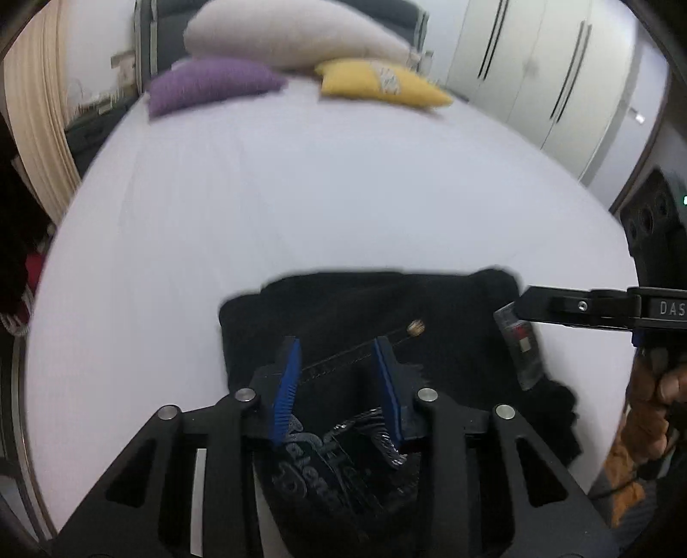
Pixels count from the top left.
Input: Give me the range from the camera to the surface at [253, 421]. A rough figure will do.
Output: 7 cm
Input: Camera-to-surface at [162, 174] range? A rough figure will do.
Output: 32 cm
Input: The surface at [485, 174] vs the surface at [556, 241]: is the first one nearer the camera? True or false?
Output: false
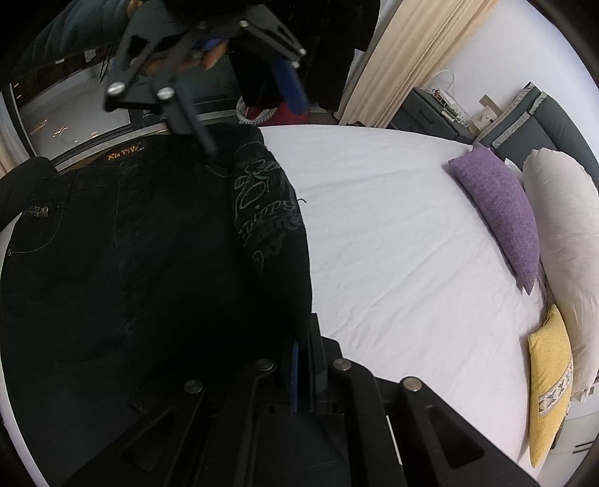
Input: Give me the range from the camera to the surface at [157, 377]. A rough figure will do.
Output: 14 cm
Input: Camera-to-surface at [461, 123] range? A rough figure will do.
Output: 102 cm
Input: The surface at [109, 305] vs the surface at [354, 399]: is the first one nearer the camera? True or false?
Output: false
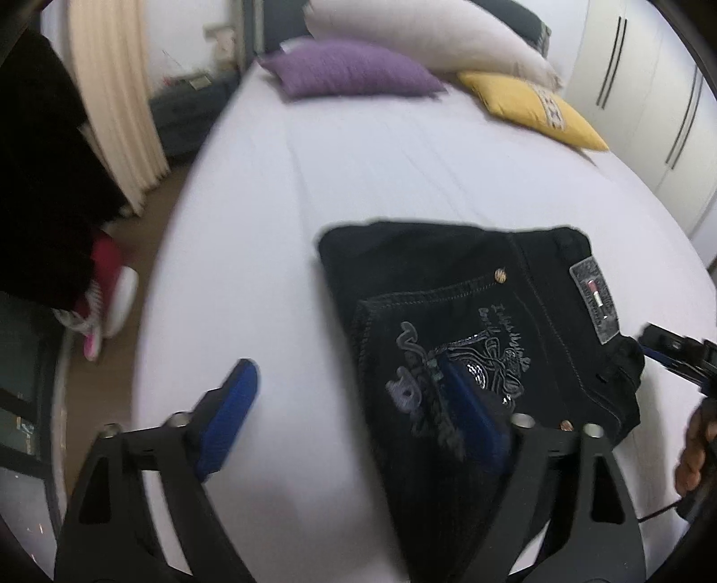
Input: Give me the range from the camera to the surface at [542, 127]. A rough figure will do.
Output: 53 cm
Input: Camera-to-surface at [196, 363] range? A rough figure will do.
Output: 15 cm
Input: The surface at [200, 246] vs the surface at [465, 70]: is the first one nearer the camera? True or false?
Output: true
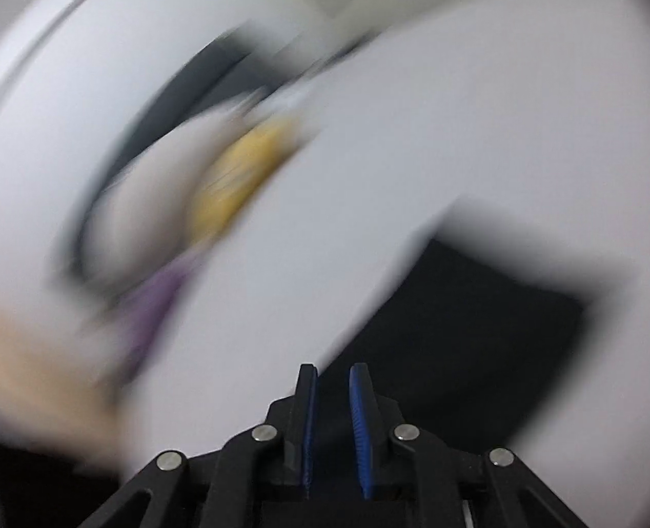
Input: Give me the range from the camera to the surface at [538, 450]. A rough figure will do.
Output: 12 cm
Input: Camera-to-surface at [343, 482] range? A rough figure will do.
Output: 20 cm
Input: The surface at [422, 407] vs the surface at [262, 168]: is the first one nearer the camera? True or false?
Output: true
